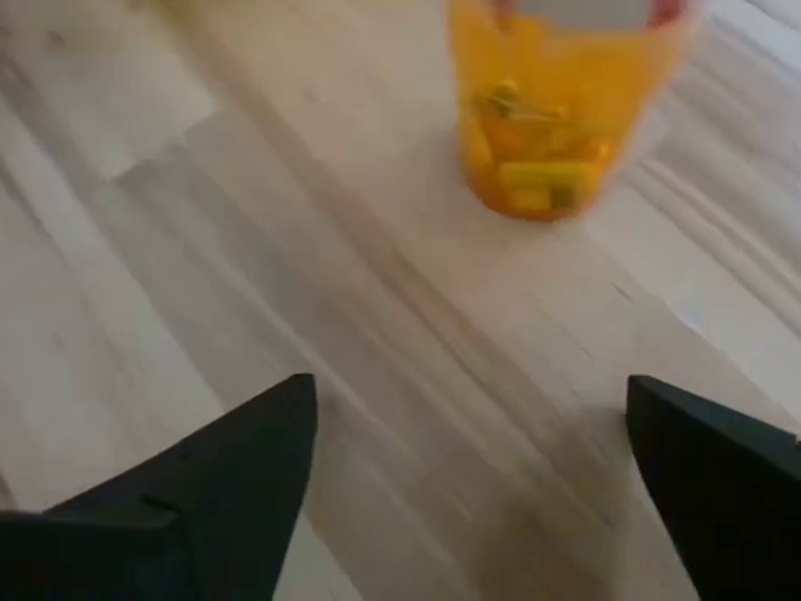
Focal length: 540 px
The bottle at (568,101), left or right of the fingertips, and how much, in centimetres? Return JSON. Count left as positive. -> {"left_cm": -1.3}
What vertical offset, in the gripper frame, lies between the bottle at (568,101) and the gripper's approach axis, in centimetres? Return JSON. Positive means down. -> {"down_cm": -5.5}
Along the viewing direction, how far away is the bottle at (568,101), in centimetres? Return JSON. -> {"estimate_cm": 9.0}
